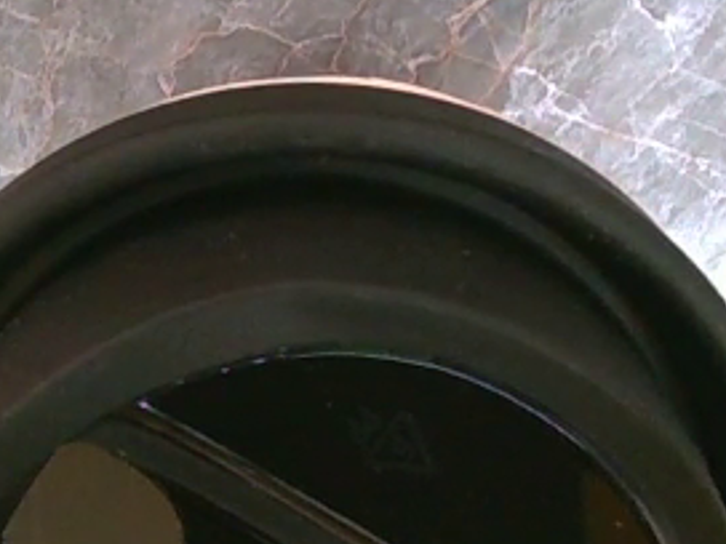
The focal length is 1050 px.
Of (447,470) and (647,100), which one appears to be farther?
(647,100)

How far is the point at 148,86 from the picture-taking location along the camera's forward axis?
0.185 meters

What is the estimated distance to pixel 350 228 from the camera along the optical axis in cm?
8.0

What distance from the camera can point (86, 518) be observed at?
86 millimetres

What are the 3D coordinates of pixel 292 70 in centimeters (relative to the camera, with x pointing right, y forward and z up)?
(-1.3, 18.3, 3.5)

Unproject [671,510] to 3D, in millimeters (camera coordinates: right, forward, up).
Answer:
(22, 77, -17)

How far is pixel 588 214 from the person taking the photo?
87 millimetres

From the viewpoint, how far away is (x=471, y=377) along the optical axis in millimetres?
74

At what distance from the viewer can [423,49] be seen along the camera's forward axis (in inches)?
7.14

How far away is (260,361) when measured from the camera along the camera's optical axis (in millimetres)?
80

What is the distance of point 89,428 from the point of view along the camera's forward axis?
73mm

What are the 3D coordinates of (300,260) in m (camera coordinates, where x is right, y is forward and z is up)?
(-0.004, 0.074, 0.001)

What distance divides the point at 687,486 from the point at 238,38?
0.128 meters

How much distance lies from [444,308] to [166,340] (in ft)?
0.062

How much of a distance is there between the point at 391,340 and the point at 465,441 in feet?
0.045

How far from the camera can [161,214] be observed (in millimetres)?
86

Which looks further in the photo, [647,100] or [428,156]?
[647,100]

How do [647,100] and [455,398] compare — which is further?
[647,100]

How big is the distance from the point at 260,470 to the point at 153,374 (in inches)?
0.59

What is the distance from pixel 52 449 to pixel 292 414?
0.060 feet

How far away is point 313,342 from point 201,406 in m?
0.014
